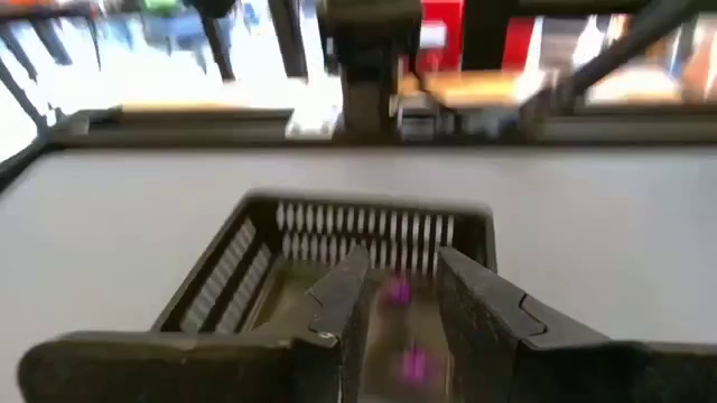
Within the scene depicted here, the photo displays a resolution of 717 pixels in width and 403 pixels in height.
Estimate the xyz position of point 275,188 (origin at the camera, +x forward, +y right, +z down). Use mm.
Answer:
(320, -76, -14)

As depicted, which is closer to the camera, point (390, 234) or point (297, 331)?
point (297, 331)

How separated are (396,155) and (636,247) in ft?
0.65

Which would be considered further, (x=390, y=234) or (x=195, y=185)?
(x=195, y=185)

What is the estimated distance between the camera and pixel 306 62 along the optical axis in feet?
6.25

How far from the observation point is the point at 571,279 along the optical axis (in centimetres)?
22.3

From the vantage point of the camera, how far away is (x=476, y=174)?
30.9 centimetres

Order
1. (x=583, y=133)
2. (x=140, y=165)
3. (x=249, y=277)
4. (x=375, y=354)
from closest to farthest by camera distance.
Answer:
(x=375, y=354)
(x=249, y=277)
(x=583, y=133)
(x=140, y=165)

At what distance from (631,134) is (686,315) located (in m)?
0.18

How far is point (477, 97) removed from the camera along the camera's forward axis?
40.4 centimetres

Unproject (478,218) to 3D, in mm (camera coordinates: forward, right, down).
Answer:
(200, 65, 8)

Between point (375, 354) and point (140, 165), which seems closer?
point (375, 354)

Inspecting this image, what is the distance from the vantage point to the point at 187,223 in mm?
295

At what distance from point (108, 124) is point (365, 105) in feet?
1.05

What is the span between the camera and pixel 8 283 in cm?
26.3

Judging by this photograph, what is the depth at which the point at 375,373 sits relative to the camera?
19.0 cm

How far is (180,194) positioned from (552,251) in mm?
306

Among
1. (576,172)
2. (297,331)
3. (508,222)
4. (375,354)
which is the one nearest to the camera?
(297,331)

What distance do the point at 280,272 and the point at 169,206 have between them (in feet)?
0.46

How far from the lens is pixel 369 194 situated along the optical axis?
30.3 cm

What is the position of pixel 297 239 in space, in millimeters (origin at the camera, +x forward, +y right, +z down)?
(244, -43, 23)

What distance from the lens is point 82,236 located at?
296 millimetres

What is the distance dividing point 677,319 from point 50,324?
37.8 cm
